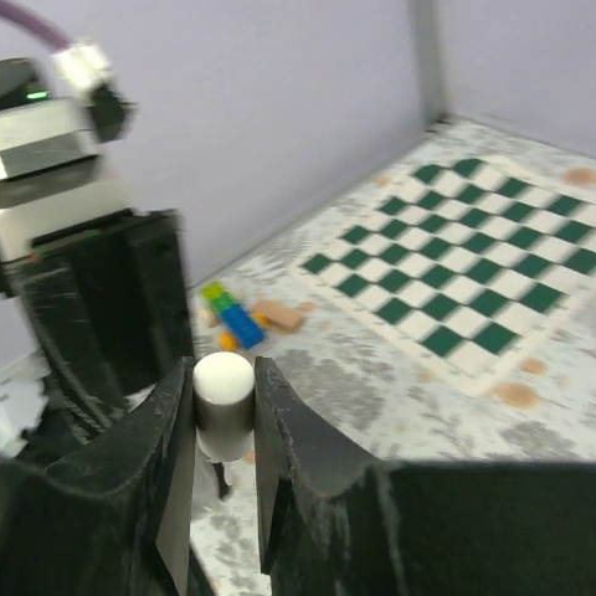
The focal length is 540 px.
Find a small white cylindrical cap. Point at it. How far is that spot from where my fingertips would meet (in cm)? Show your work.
Where the fingertips would meet: at (224, 370), depth ≈ 14.9 cm
Small white cylindrical cap: at (224, 371), depth ≈ 13.0 cm
Forward = object depth − fingertip depth = 13.0 − 14.9 = -1.9 cm
Right of the fingertips ≈ 0.0 cm
Down from the fingertips ≈ -0.2 cm
Distance = √(forward² + right² + down²) = √((-1.9)² + 0.0² + (-0.2)²) = 1.9 cm
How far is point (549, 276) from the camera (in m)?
0.607
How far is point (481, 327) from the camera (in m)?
0.592
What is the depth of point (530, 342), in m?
0.559
